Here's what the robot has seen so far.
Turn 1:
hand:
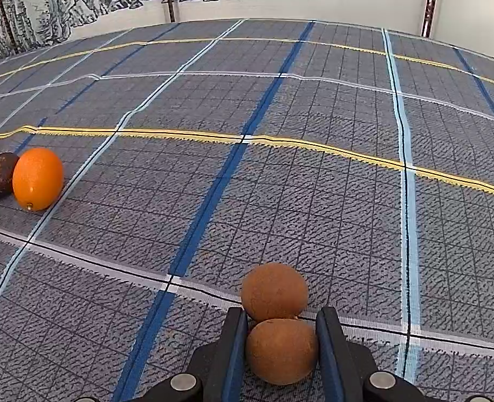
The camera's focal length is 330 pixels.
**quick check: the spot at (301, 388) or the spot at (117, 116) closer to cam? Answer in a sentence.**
Comparing the spot at (301, 388) with the spot at (117, 116), the nearer to the camera is the spot at (301, 388).

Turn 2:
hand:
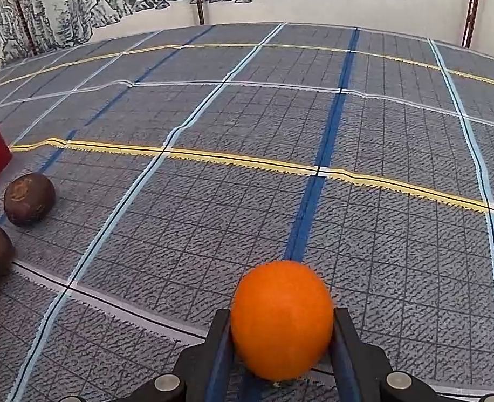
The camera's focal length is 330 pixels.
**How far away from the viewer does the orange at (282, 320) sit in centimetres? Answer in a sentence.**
In camera coordinates, the orange at (282, 320) has a depth of 9.4 centimetres.

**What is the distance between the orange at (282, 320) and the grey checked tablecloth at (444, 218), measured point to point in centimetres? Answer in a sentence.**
The real-world distance between the orange at (282, 320) and the grey checked tablecloth at (444, 218) is approximately 11.3 centimetres.

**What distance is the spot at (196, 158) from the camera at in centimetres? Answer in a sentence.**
In this image, the depth of the spot at (196, 158) is roughly 21.0 centimetres.

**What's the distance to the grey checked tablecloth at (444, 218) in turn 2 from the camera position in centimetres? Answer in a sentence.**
Relative to the camera, the grey checked tablecloth at (444, 218) in turn 2 sits at a depth of 15.2 centimetres.

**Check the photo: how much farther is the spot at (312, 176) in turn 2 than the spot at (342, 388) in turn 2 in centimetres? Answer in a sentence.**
Along the optical axis, the spot at (312, 176) in turn 2 is offset behind the spot at (342, 388) in turn 2 by 10.5 centimetres.

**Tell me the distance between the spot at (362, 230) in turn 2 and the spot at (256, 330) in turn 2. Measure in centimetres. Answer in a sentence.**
Between the spot at (362, 230) in turn 2 and the spot at (256, 330) in turn 2, the distance is 8.2 centimetres.

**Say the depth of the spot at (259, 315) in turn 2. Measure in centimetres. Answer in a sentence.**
By my estimate, the spot at (259, 315) in turn 2 is 9.6 centimetres from the camera.

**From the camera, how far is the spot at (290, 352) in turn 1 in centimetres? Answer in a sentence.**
The spot at (290, 352) in turn 1 has a depth from the camera of 9.6 centimetres.

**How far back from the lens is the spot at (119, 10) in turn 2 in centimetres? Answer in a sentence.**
The scene depth at the spot at (119, 10) in turn 2 is 59.7 centimetres.

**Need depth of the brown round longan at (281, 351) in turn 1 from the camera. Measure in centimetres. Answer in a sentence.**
The camera is separated from the brown round longan at (281, 351) in turn 1 by 9.6 centimetres.

